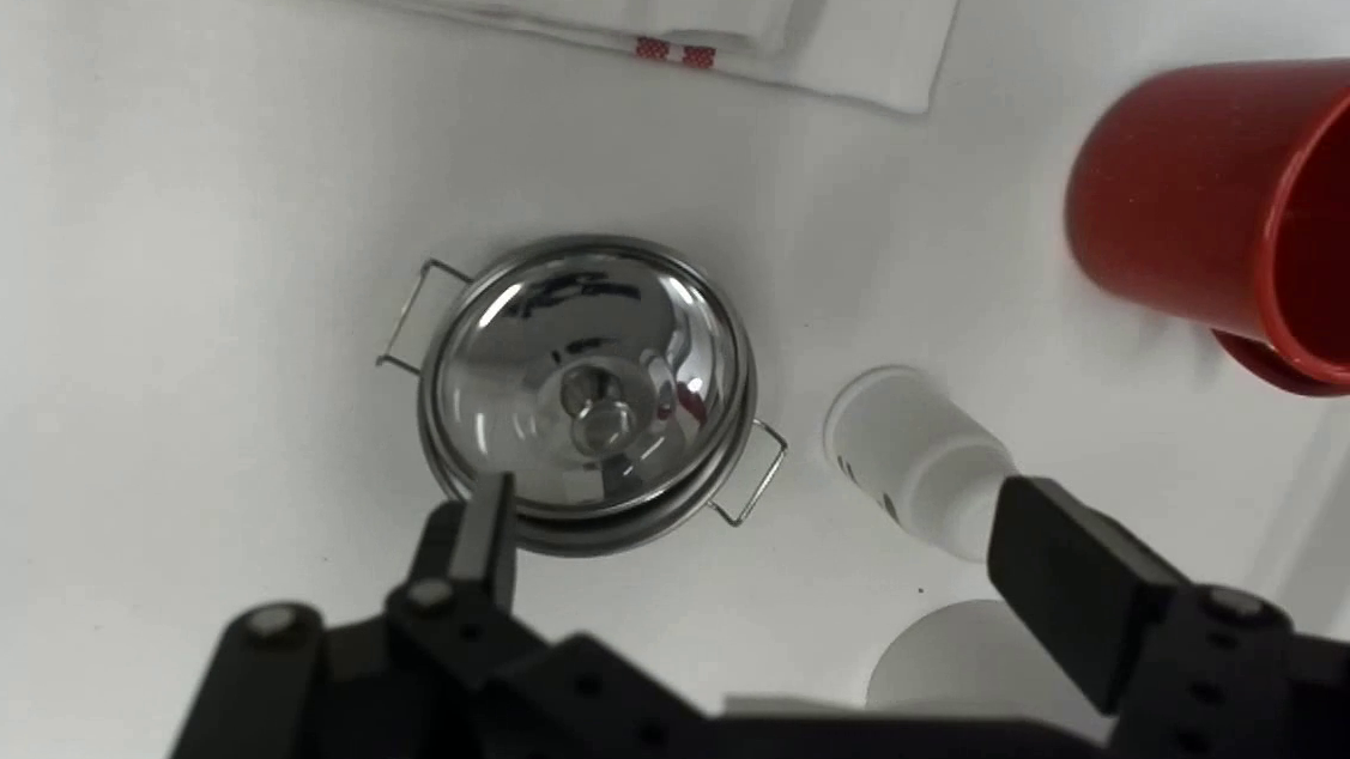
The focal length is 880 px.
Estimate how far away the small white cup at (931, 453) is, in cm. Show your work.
Physical size: about 3.8 cm
Edge pixels: (884, 508), (966, 415)
Size in the image = sqrt((966 - 884)^2 + (508 - 415)^2) = 124 px
Distance = focal length * physical size / size in the image = 880 * 3.8 / 124 = 27.0 cm
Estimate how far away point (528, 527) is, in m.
0.264
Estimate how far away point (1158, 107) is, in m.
0.267
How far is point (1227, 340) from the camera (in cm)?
27.8
